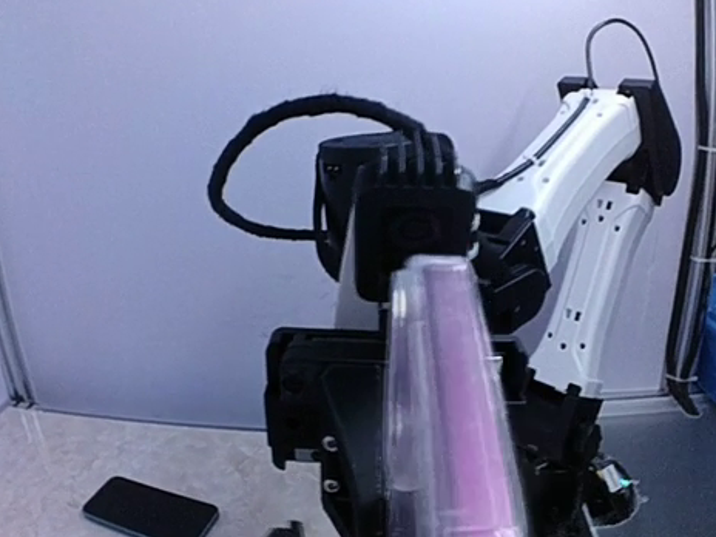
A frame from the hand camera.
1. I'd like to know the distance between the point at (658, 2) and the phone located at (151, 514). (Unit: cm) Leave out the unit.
82.9
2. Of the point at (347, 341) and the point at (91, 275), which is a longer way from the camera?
point at (91, 275)
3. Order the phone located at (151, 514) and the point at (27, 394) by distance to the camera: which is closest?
phone located at (151, 514)
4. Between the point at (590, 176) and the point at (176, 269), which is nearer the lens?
point at (590, 176)
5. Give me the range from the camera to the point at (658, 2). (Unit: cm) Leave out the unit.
54.6
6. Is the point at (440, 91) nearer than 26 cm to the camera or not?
no
